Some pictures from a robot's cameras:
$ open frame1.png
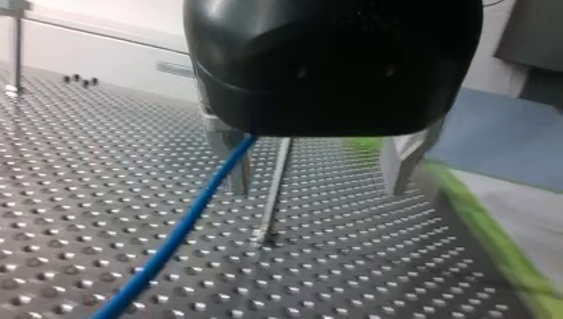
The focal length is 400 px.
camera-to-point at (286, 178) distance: 424 millimeters
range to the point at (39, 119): 423 millimeters
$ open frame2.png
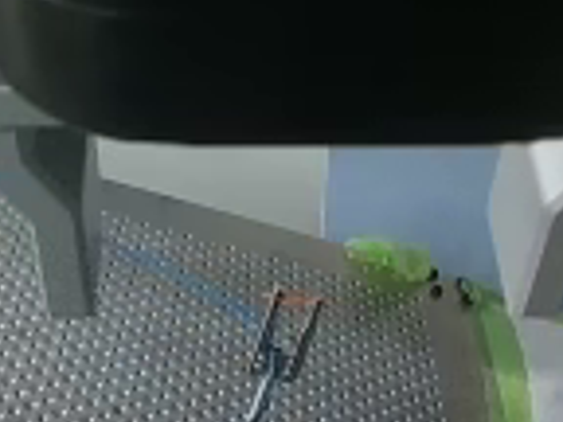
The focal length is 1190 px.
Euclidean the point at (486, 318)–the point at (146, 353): 360 millimeters
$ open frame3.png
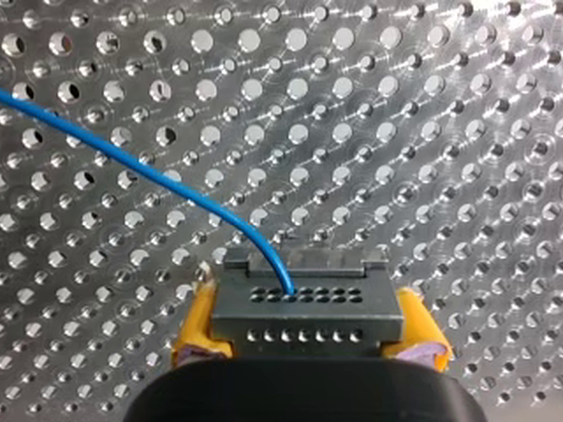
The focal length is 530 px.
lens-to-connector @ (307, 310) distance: 114 millimeters
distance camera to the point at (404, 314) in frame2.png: 1061 millimeters
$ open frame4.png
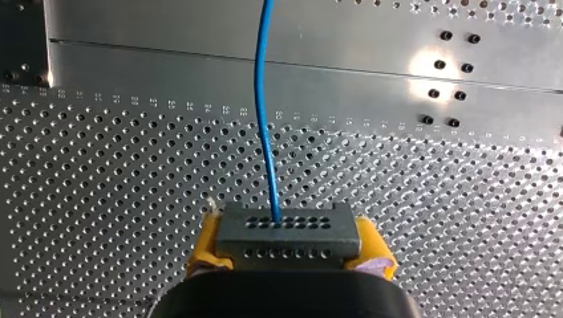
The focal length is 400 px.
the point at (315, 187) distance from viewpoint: 475 millimeters
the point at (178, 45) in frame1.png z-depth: 1127 millimeters
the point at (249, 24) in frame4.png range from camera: 417 millimeters
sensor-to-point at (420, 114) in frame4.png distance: 448 millimeters
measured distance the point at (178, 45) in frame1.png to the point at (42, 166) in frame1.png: 880 millimeters
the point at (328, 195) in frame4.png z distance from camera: 479 millimeters
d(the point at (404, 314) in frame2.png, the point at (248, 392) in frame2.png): 224 millimeters
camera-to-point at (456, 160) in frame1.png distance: 750 millimeters
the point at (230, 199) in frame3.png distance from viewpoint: 254 millimeters
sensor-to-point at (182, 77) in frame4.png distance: 433 millimeters
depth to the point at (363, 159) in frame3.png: 246 millimeters
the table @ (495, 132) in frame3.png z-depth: 241 millimeters
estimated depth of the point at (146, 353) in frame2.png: 890 millimeters
